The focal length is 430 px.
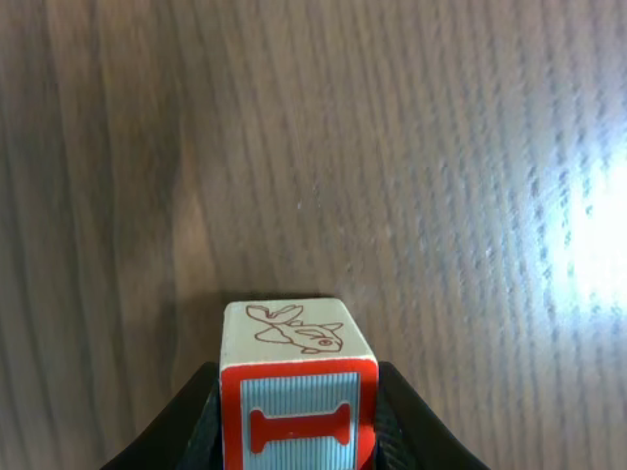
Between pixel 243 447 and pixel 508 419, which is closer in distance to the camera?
pixel 243 447

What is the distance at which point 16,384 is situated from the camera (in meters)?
0.129

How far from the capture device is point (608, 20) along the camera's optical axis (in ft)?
0.310

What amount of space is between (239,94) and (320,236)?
4.2cm

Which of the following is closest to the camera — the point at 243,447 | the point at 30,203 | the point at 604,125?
the point at 243,447

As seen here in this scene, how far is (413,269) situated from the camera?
10.7cm

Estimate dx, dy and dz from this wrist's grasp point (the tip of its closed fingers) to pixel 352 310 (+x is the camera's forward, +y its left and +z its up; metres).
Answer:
(0.016, -0.015, 0.014)

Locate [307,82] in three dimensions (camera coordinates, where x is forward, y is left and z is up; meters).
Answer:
(0.105, 0.002, 0.038)

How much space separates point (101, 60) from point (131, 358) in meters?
0.084

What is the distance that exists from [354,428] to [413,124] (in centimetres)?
6.9

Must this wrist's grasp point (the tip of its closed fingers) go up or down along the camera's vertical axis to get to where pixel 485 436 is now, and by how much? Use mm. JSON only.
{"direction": "down", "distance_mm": 18}

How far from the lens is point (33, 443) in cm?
13.1

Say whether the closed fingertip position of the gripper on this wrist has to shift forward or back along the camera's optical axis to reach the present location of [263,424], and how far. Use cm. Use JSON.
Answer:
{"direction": "back", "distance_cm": 2.0}

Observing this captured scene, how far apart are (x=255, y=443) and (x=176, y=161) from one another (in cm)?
7.3

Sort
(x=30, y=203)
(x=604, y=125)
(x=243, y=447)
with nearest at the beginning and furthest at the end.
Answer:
(x=243, y=447) → (x=604, y=125) → (x=30, y=203)

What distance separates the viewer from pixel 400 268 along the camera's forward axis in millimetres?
108

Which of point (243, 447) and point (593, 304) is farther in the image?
point (593, 304)

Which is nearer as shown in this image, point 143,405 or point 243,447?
point 243,447

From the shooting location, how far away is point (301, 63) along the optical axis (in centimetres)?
10.4

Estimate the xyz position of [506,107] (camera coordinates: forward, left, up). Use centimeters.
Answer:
(10.0, -4.5, 3.0)

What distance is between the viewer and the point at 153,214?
11.5 centimetres

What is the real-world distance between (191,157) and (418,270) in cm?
6.6

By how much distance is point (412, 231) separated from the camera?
10.6 cm

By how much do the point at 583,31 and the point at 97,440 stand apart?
0.556ft

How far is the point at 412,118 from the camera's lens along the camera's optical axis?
10.2cm

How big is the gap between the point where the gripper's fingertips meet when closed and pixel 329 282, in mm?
28

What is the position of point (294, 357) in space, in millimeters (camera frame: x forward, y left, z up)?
(76, 4, -22)
